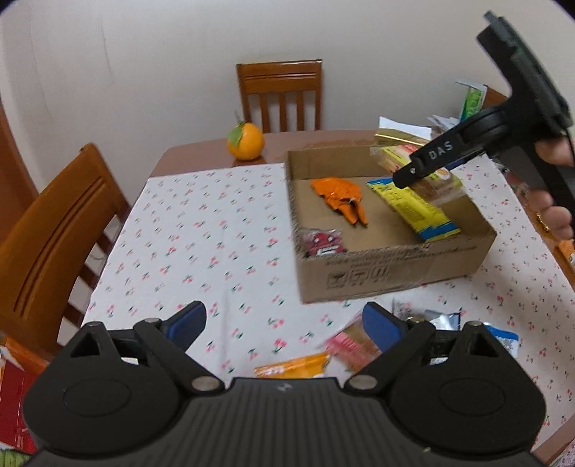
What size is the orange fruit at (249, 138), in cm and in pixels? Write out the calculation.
Physical size ≈ 7.6 cm
Endpoints: (233, 155), (259, 129)
Apparent size = √((259 − 233)² + (155 − 129)²) = 37 px
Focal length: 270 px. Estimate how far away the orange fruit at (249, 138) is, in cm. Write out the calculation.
Distance = focal length × physical size / apparent size = 270 × 7.6 / 37 = 55.5 cm
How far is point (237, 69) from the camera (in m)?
1.004
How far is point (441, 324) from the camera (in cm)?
23.9
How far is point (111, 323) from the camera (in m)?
0.280
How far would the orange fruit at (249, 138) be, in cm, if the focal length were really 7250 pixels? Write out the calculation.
Distance = focal length × physical size / apparent size = 7250 × 7.6 / 37 = 1489.2 cm
